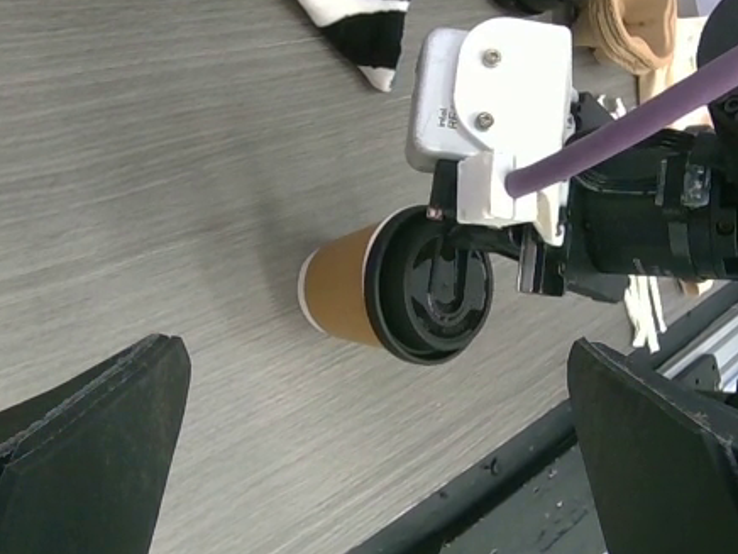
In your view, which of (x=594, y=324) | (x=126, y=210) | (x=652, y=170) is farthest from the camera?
(x=594, y=324)

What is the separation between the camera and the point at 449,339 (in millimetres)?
365

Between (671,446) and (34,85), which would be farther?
(34,85)

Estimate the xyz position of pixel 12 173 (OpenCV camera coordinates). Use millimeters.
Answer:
(-179, -52, 336)

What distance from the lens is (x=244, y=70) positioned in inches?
16.36

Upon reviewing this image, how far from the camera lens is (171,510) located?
1.228ft

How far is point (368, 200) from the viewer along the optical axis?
0.467m

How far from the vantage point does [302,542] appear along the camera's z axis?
421 mm

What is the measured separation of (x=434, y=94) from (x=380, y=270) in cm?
15.6

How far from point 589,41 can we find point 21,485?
613mm

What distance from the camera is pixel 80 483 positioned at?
0.099 meters

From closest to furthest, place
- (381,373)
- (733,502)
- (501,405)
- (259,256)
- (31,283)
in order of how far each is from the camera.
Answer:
(733,502), (31,283), (259,256), (381,373), (501,405)

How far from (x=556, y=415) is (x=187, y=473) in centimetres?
34.0

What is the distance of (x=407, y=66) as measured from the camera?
1.624 feet

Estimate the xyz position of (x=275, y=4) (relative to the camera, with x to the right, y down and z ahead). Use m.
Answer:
(-0.061, -0.177, 0.430)

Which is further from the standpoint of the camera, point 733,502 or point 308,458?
point 308,458

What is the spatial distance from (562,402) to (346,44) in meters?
0.357

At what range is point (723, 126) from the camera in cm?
16.8

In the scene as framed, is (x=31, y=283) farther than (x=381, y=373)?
No

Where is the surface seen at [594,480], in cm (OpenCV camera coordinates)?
(4.4, 4.0, 13.0)

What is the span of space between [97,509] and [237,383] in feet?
0.985

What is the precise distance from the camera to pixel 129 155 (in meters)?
0.371

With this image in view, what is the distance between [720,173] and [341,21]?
28.9 cm
